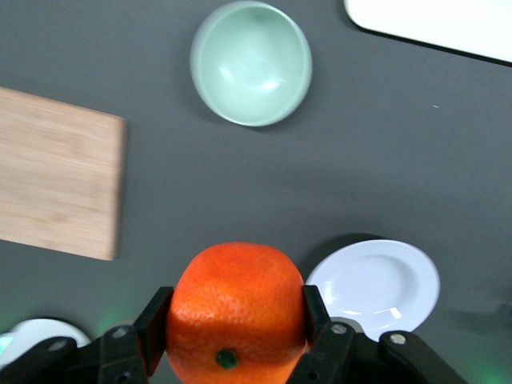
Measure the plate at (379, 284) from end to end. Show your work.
True size ≈ 19.1 cm
Edges: (338, 317), (425, 253)
Size in the image = √((425 − 338)² + (317 − 253)²) = 108 px
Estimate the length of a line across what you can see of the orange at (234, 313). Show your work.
True size ≈ 5.9 cm
Edges: (168, 313), (303, 313)
Size in the image = 303 − 168 = 135 px
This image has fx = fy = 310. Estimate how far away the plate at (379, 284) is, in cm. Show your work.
Distance from the camera = focal length × true size / size in the image = 310 × 19.1 / 108 = 54.8 cm
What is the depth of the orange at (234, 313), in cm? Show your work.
Distance from the camera = focal length × true size / size in the image = 310 × 5.9 / 135 = 13.5 cm
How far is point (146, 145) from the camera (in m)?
0.452
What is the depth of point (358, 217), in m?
0.496
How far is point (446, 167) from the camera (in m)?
0.462
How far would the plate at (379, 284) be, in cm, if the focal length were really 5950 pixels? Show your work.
Distance from the camera = focal length × true size / size in the image = 5950 × 19.1 / 108 = 1052.3 cm
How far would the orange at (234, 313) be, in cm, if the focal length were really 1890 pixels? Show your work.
Distance from the camera = focal length × true size / size in the image = 1890 × 5.9 / 135 = 82.6 cm
